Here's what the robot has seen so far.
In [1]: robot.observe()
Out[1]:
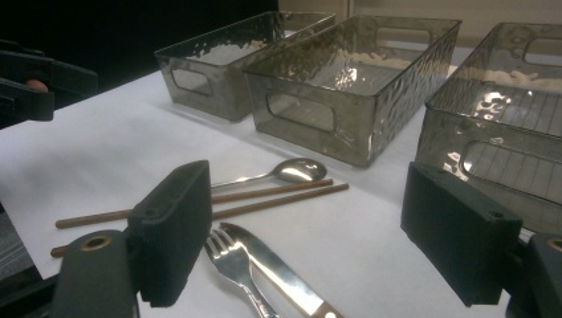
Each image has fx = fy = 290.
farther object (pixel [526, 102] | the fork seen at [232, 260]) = pixel [526, 102]
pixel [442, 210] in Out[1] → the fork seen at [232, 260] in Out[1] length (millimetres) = 154
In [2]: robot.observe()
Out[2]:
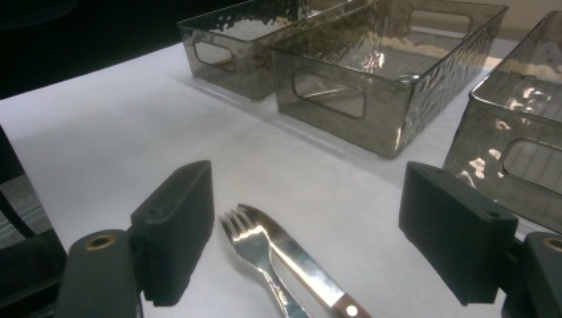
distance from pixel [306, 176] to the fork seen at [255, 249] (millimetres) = 92
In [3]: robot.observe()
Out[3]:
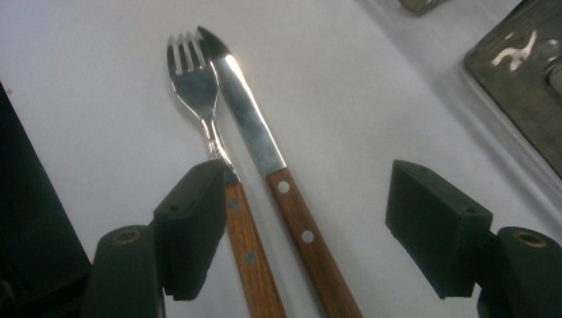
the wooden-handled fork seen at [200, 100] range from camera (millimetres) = 157
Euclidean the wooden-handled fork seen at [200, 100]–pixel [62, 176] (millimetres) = 86
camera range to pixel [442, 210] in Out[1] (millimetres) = 74
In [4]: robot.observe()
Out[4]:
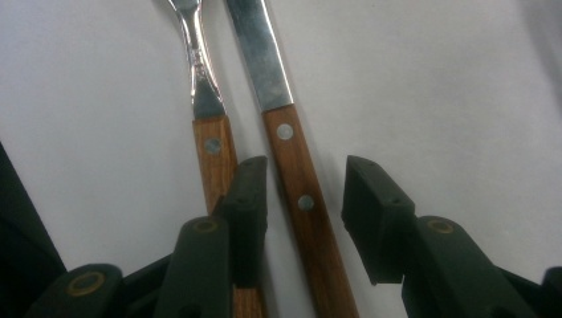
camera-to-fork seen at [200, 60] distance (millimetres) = 108
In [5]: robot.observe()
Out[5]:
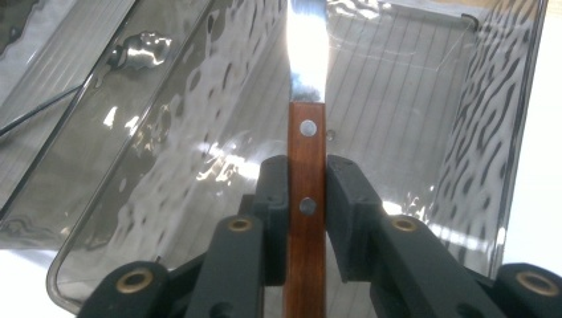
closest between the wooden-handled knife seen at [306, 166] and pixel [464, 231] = wooden-handled knife seen at [306, 166]
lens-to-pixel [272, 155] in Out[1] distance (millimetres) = 314
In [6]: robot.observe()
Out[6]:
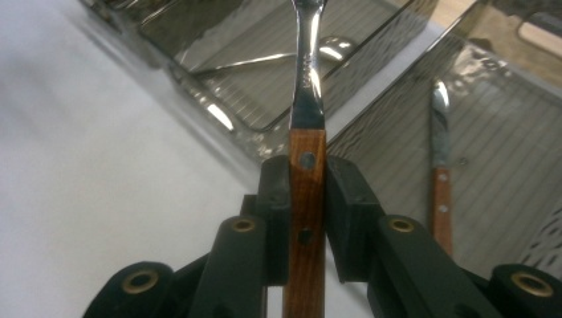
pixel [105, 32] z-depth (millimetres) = 348
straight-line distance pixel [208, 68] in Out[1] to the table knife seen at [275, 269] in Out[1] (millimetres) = 252
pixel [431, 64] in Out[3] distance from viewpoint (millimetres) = 185
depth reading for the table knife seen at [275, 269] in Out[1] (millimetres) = 201
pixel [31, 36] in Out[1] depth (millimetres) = 516
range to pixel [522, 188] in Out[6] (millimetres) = 245
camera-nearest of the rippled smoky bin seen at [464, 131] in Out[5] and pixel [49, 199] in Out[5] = pixel [49, 199] in Out[5]
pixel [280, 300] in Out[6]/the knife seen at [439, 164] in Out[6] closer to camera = pixel [280, 300] in Out[6]
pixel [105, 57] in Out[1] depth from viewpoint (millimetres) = 602
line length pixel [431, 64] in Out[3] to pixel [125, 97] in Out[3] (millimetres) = 192
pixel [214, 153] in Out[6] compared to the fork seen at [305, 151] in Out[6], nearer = fork seen at [305, 151] in Out[6]
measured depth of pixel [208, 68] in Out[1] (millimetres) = 347
